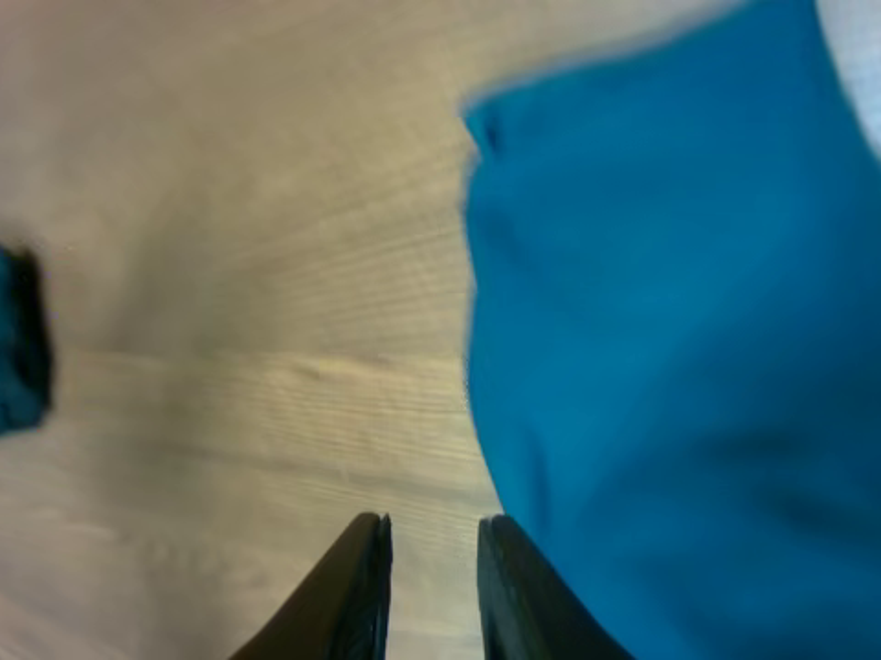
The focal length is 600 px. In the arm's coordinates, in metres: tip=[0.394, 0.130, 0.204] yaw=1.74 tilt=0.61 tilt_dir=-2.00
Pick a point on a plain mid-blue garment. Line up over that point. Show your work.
Plain mid-blue garment: pixel (707, 404)
Spot straight below the gripper: (651, 371)
Gap right in the image ≈ 0.023 m
Gap up in the image ≈ -0.012 m
Image right, in the arm's axes = (cos(yaw), sin(yaw)) = (cos(1.74), sin(1.74)) = (-0.168, 0.986)
Image up, in the arm's axes = (-sin(yaw), cos(yaw)) = (-0.986, -0.168)
Move = gap right * image right + gap up * image up = 0.023 * (-0.168, 0.986) + (-0.012) * (-0.986, -0.168) = (0.008, 0.025) m
Target = tip + move = (0.394, 0.130) + (0.008, 0.025) = (0.402, 0.155) m
Length of the move = sqrt(0.008^2 + 0.025^2) = 0.026 m
Already lined up (within 0.02 m)? 0.026 >= 0.02, so no
